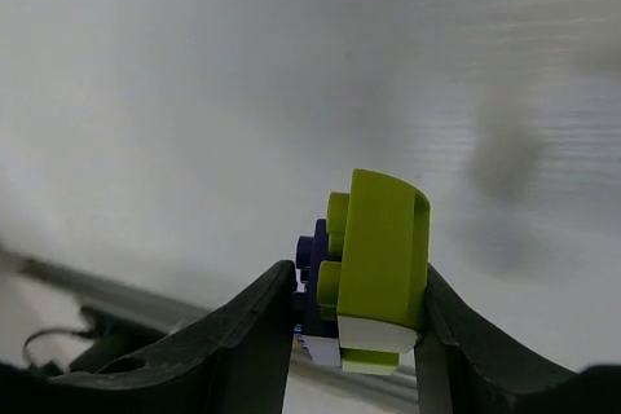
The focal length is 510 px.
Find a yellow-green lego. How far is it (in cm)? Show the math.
Pixel: (371, 290)
Edge pixels: (320, 266), (426, 276)
Span in the image = √((426 - 320)² + (276 - 266)²) = 106 px
True span ≈ 2.3 cm
Distance = focal length · true span / span in the image = 510 · 2.3 / 106 = 11.1 cm
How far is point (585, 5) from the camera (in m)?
0.161
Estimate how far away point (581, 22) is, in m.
0.164
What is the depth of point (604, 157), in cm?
18.3
